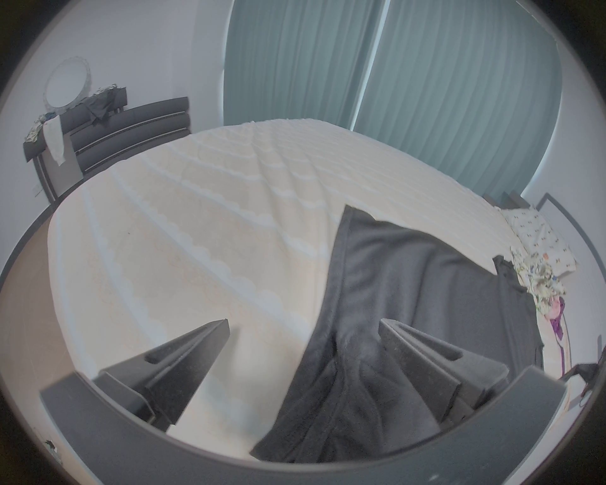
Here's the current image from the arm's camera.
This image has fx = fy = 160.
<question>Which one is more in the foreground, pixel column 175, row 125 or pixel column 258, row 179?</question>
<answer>Pixel column 258, row 179</answer>
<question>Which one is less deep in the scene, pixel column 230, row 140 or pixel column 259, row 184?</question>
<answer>Pixel column 259, row 184</answer>
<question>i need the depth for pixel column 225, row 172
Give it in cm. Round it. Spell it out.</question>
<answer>Twenty-seven centimetres</answer>
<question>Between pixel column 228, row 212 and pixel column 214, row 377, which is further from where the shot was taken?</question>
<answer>Pixel column 228, row 212</answer>
